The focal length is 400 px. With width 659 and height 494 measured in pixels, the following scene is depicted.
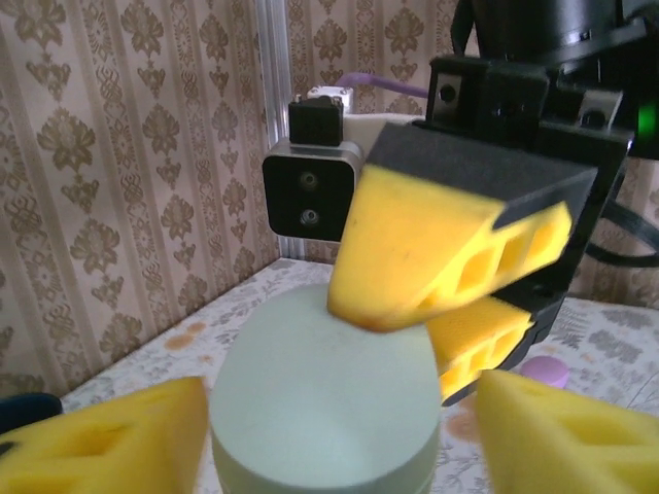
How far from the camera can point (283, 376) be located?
78 mm

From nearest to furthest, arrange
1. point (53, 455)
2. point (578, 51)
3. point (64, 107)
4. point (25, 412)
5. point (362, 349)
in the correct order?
1. point (53, 455)
2. point (362, 349)
3. point (578, 51)
4. point (25, 412)
5. point (64, 107)

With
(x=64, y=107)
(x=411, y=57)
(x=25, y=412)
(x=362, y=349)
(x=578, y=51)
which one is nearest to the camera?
(x=362, y=349)

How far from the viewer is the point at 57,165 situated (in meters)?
0.47

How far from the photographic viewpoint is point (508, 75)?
12.0 centimetres

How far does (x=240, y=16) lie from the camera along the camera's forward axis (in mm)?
715

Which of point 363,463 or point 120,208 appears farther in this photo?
point 120,208

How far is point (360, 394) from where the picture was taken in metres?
0.07

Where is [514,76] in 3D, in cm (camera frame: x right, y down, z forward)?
(5.4, -5.1, 11.9)

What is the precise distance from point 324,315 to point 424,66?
2.297 ft

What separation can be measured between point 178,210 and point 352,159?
538mm

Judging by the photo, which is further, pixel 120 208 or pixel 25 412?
pixel 120 208

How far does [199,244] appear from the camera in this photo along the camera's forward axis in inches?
26.99

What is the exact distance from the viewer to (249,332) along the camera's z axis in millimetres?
88

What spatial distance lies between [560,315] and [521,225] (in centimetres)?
60.5

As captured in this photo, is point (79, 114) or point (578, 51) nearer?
point (578, 51)

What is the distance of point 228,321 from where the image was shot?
0.64m

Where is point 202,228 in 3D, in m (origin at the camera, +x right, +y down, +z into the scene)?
(-0.225, -0.032, 0.689)

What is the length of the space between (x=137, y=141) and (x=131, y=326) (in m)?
0.27

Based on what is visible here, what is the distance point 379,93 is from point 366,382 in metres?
0.73

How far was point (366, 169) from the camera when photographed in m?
0.10

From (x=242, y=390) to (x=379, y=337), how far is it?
3.0cm

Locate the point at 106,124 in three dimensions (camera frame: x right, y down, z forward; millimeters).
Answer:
(-293, -160, 515)
